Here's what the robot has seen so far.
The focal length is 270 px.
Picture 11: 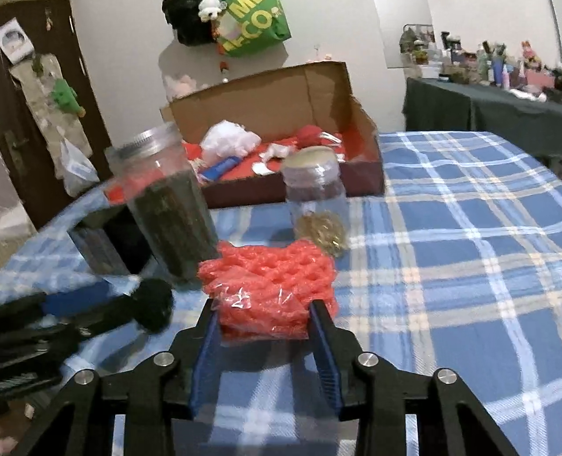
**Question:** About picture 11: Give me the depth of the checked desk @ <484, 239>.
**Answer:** 18.0 centimeters

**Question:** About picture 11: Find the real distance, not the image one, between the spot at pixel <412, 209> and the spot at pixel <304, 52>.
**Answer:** 123.9 centimeters

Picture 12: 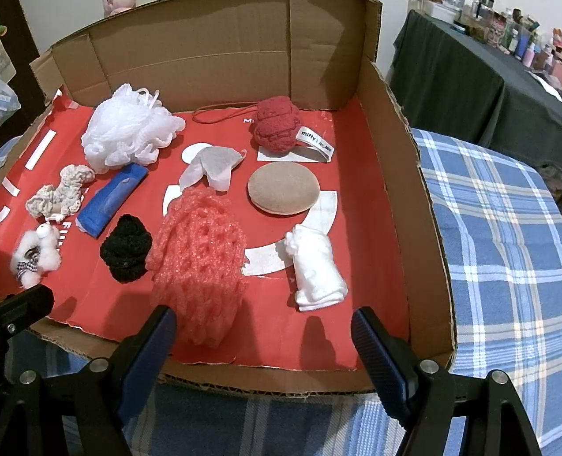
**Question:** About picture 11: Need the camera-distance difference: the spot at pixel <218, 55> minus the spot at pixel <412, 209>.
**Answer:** 95.3 centimeters

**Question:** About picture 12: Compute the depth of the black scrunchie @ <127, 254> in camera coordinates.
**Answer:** 15.5 centimeters

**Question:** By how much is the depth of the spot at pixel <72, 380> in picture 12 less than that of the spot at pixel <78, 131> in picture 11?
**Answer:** 116.4 centimeters

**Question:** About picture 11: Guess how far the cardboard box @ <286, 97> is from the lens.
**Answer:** 46.5 centimeters

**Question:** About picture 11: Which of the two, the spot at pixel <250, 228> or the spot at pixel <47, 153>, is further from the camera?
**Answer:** the spot at pixel <47, 153>

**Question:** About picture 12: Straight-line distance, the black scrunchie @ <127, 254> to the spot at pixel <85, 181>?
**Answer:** 12.6 centimeters

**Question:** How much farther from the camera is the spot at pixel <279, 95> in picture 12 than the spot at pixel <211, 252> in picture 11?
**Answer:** 3.7 centimeters

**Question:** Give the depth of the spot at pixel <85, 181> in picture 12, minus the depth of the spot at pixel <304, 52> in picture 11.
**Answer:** -92.9 centimeters

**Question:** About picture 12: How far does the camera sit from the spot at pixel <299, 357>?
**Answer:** 14.3 centimeters

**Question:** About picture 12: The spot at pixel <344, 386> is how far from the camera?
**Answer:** 10.6 centimeters

